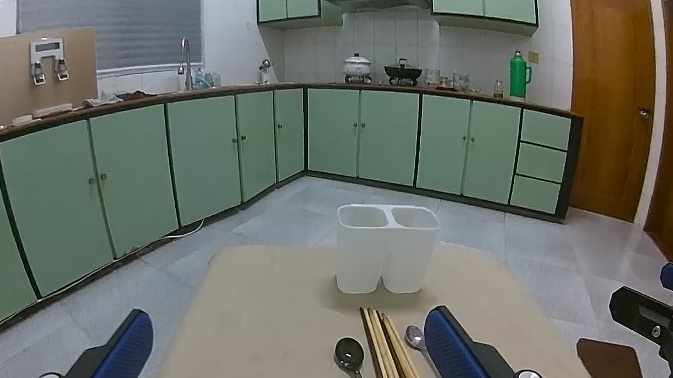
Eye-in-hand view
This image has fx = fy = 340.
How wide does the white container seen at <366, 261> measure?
0.069 metres
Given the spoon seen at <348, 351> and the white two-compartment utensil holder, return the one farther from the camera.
The white two-compartment utensil holder
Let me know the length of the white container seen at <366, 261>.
0.138 metres
